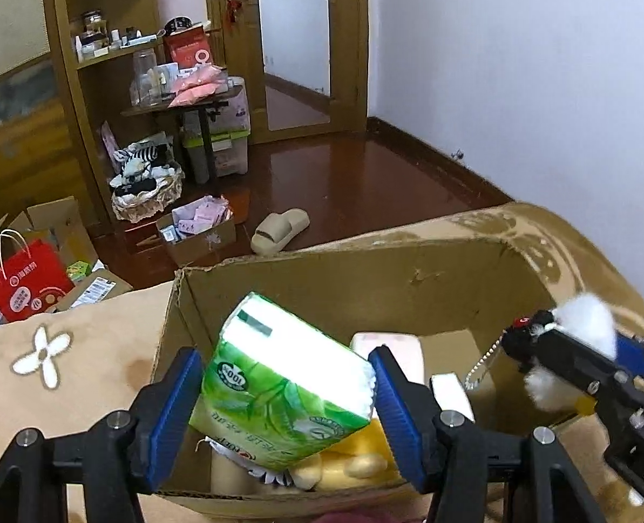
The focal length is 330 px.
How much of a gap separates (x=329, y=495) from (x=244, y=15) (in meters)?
1.85

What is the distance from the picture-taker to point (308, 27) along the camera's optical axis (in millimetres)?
1553

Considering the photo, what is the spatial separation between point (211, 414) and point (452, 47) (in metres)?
1.68

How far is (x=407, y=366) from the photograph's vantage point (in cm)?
21.2

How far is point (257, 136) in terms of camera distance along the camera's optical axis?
1.82 meters

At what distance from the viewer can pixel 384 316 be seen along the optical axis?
0.26 meters

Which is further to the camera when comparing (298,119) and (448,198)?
(298,119)

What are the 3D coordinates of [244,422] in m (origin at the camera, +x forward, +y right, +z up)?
(0.106, -0.026, -0.057)

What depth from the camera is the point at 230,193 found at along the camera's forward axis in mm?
1361

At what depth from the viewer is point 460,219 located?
1.464 feet

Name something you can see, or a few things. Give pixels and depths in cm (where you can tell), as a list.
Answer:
- slipper [279,229]: 106.0 cm
- open cardboard box [343,277]: 22.9 cm
- green tissue pack [283,391]: 9.2 cm
- red paper bag [24,283]: 60.0 cm
- white toy [583,321]

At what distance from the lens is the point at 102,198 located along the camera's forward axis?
102.1 centimetres

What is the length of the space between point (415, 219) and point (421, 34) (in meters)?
0.99

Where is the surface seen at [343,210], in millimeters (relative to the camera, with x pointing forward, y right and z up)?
(1341, 86, 205)

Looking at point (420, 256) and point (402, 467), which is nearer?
point (402, 467)

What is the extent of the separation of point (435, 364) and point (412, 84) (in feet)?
5.70

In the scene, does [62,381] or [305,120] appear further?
[305,120]

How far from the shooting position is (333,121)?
1959 mm
